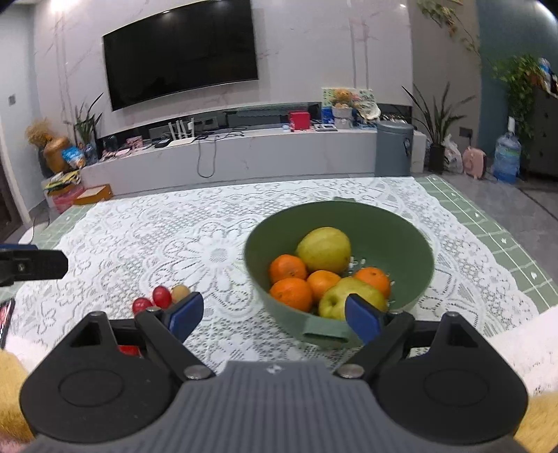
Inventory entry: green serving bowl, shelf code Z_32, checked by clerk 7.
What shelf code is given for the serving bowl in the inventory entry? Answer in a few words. Z_32
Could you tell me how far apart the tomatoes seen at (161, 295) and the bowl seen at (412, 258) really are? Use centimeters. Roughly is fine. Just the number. 30
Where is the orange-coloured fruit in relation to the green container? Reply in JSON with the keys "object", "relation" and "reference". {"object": "orange-coloured fruit", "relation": "in", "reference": "green bowl"}
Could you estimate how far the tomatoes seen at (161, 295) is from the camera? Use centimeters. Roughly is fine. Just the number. 30
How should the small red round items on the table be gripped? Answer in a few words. gently, without squeezing
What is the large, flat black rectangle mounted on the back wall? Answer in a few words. a television
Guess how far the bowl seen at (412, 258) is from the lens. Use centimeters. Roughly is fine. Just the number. 27
